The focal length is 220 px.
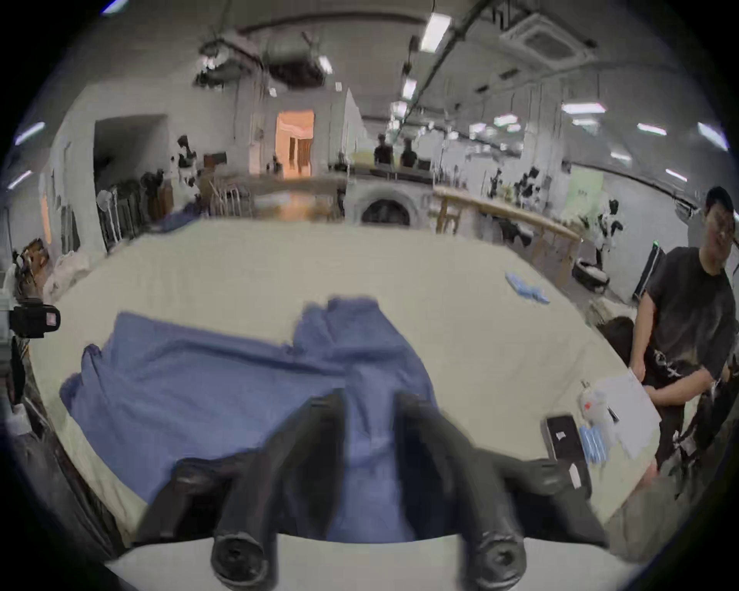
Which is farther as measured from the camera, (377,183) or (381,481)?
(377,183)

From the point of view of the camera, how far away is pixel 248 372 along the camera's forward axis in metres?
0.275

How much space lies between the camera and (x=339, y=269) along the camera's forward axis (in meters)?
0.580

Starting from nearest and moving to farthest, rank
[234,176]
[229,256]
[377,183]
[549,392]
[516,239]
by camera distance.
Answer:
1. [549,392]
2. [229,256]
3. [377,183]
4. [516,239]
5. [234,176]

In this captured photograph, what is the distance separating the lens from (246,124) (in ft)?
12.868

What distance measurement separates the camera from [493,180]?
16.958ft

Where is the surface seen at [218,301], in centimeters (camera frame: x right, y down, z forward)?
(-32.6, 1.2, 40.2)

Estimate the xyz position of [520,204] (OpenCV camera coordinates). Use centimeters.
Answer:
(287.2, -172.3, 328.4)

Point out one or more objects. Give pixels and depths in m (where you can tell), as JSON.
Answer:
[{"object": "person", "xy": [687, 319]}, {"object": "black box", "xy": [562, 437]}, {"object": "blue short-sleeved shirt", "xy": [199, 384], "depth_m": 0.238}]

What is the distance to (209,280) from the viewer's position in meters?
0.464

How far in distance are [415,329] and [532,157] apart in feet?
22.898

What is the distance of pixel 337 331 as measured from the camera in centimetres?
36.1

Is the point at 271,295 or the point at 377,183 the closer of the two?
the point at 271,295

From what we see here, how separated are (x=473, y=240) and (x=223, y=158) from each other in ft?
19.311

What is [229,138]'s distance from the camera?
4.058m

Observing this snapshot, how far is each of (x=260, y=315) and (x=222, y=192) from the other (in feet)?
15.636

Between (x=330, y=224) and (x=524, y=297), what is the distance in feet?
2.791

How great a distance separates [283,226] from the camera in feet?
2.917
